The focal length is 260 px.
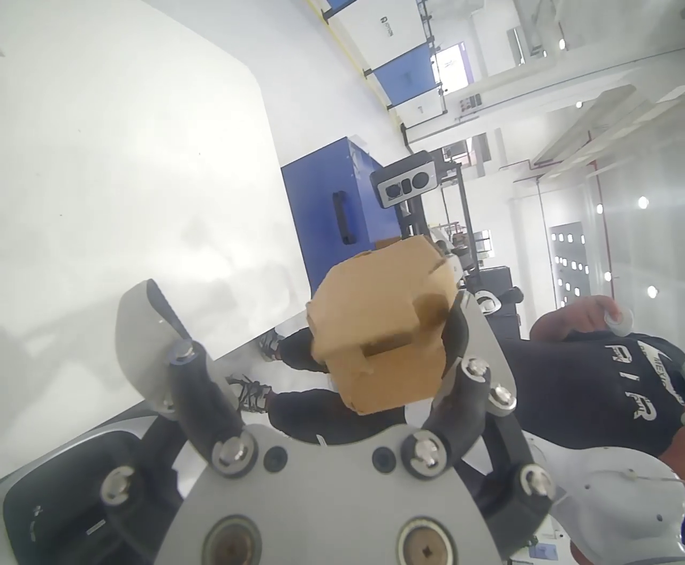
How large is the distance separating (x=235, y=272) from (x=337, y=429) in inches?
24.53

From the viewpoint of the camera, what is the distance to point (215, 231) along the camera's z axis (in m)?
0.44

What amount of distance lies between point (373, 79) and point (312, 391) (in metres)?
5.10

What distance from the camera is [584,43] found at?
12.237 ft

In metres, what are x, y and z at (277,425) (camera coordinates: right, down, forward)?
(-0.227, 0.588, 1.036)

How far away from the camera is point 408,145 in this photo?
596.6 cm

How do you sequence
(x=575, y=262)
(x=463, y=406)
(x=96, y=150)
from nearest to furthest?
1. (x=463, y=406)
2. (x=96, y=150)
3. (x=575, y=262)

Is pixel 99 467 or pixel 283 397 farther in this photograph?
pixel 283 397

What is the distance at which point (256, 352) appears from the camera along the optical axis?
133.9 cm

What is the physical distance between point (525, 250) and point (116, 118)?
7557 millimetres

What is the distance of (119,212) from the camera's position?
0.31 m

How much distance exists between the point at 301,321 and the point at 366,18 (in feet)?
13.10

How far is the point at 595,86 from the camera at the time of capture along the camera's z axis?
375.2 centimetres

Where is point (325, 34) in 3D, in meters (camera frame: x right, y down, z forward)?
(-0.088, -3.031, 2.967)

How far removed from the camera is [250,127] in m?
0.56

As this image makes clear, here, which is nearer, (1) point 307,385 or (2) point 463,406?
(2) point 463,406

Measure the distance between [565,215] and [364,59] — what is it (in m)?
5.62

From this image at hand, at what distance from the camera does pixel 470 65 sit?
4819mm

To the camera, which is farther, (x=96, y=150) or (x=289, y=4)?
(x=289, y=4)

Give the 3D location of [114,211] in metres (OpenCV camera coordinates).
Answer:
(-0.275, -0.090, 0.309)

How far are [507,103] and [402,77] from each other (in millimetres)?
2129

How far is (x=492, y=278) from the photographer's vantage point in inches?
130.06

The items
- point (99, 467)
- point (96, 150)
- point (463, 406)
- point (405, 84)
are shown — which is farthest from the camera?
point (405, 84)
